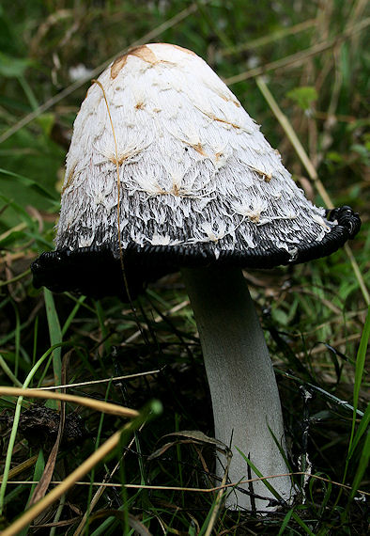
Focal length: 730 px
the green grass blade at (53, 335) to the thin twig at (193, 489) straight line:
59 mm
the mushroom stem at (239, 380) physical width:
16 mm
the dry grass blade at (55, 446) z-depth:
156 mm
